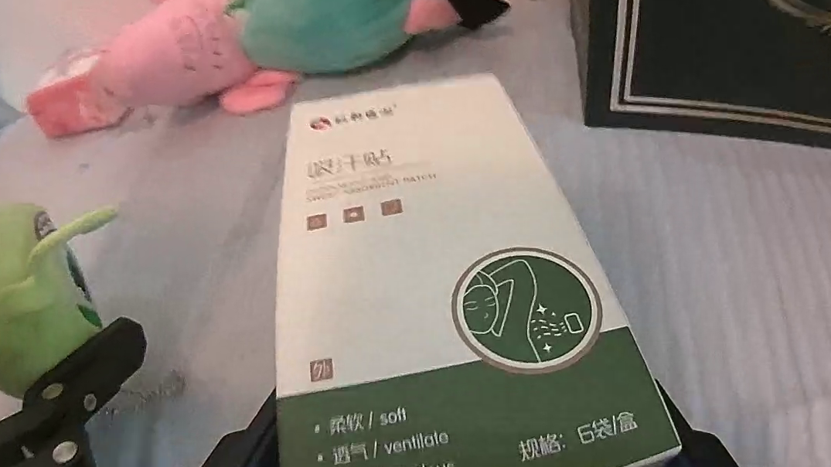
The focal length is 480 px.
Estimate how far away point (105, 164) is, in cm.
25.4
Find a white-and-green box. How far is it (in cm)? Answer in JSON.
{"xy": [448, 315], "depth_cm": 10.0}
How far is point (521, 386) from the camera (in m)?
0.09
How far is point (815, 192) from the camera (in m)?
0.18
